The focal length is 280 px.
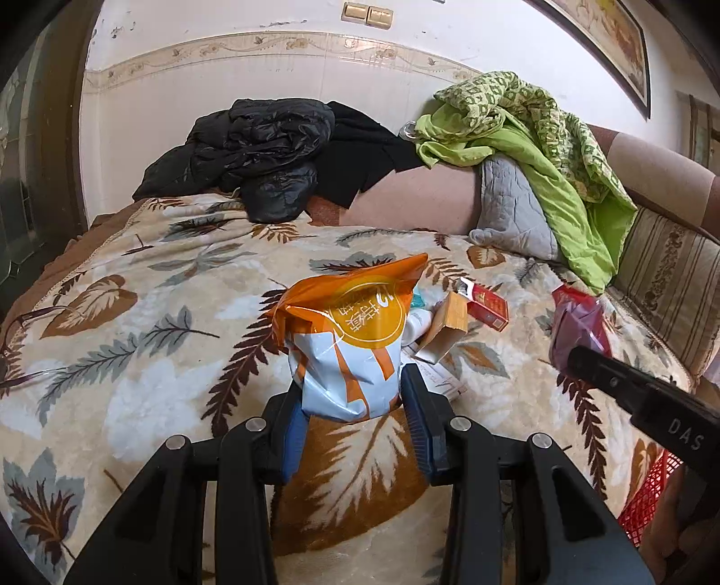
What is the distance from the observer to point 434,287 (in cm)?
42.4

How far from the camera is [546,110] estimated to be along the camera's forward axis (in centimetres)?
57.0

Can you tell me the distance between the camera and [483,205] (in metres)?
0.69

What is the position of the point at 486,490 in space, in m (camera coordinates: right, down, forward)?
(0.030, 0.045, 0.048)

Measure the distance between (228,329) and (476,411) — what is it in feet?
0.87

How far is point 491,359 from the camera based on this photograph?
300mm

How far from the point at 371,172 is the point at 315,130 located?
176 mm

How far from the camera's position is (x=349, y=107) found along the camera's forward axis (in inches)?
29.19

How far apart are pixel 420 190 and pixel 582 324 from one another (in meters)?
0.62

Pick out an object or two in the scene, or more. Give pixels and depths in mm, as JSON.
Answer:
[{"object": "green quilt", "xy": [540, 148], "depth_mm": 653}, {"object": "black puffer jacket", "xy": [265, 153], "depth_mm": 532}, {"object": "small tan cardboard box", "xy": [443, 326], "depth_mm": 250}, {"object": "grey quilted pillow", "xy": [508, 211], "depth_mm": 609}, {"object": "red cigarette pack", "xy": [488, 306], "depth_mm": 364}, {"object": "leaf-patterned plush blanket", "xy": [135, 342], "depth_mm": 225}]

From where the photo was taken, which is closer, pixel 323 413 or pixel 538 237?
pixel 323 413

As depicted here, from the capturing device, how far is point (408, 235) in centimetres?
63.1

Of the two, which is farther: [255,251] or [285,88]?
[285,88]

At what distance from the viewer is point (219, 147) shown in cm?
52.9

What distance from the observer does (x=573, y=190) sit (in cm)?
57.7

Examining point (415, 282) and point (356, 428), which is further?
point (356, 428)

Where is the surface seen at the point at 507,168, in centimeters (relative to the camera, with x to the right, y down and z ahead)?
(42.6, -37.6, 64.5)

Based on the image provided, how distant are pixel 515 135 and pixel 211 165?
0.85 metres
